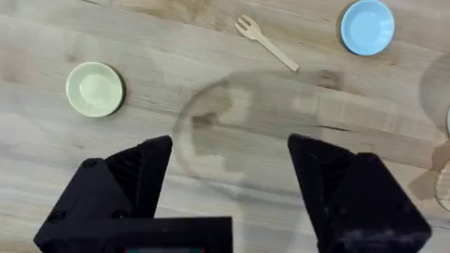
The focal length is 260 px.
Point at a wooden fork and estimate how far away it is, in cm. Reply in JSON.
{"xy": [266, 43], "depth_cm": 37.8}
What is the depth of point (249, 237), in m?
0.420
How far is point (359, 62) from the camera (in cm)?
39.4
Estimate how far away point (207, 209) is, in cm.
41.0
